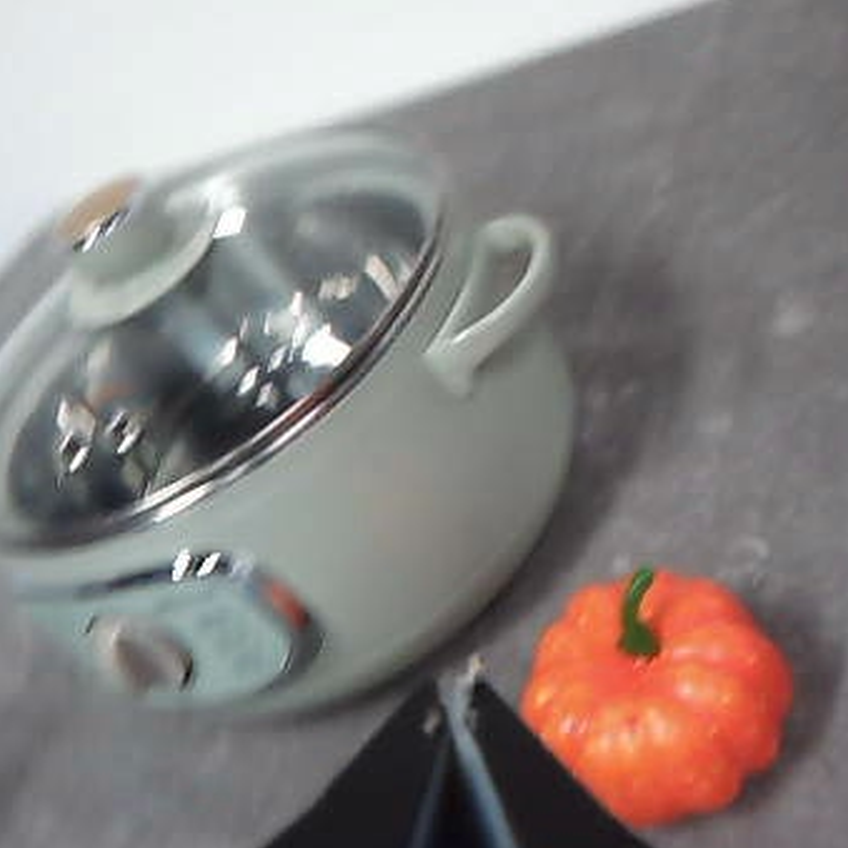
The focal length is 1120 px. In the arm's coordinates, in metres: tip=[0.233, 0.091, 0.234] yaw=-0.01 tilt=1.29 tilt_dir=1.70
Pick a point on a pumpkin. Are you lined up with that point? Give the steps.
Pumpkin: at (656, 691)
Where the gripper would land if lowered vertically: below the image
Error right in the image ~ -0.009 m
Error up in the image ~ 0.136 m
Image right, in the arm's axes = (cos(yaw), sin(yaw)) = (cos(-0.01), sin(-0.01)) = (1.000, -0.010)
Image up, in the arm's axes = (-sin(yaw), cos(yaw)) = (0.010, 1.000)
Move = error right * image right + error up * image up = -0.009 * (1.000, -0.010) + 0.136 * (0.010, 1.000) = (-0.008, 0.136) m
Target = tip + move = (0.233, 0.091) + (-0.008, 0.136) = (0.225, 0.227) m
Distance to move = sqrt((-0.008)**2 + 0.136**2) = 0.136 m
Lined up (within 0.02 m)? 0.136 >= 0.02, so no
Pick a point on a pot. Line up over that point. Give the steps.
Pot: at (268, 479)
Where the gripper would land if lowered vertically: below the image
Error right in the image ~ -0.108 m
Error up in the image ~ 0.201 m
Image right, in the arm's axes = (cos(yaw), sin(yaw)) = (cos(-0.01), sin(-0.01)) = (1.000, -0.010)
Image up, in the arm's axes = (-sin(yaw), cos(yaw)) = (0.010, 1.000)
Move = error right * image right + error up * image up = -0.108 * (1.000, -0.010) + 0.201 * (0.010, 1.000) = (-0.106, 0.202) m
Target = tip + move = (0.233, 0.091) + (-0.106, 0.202) = (0.127, 0.293) m
Distance to move = sqrt((-0.106)**2 + 0.202**2) = 0.228 m
Lined up to begin with (within 0.02 m)? 0.228 >= 0.02, so no
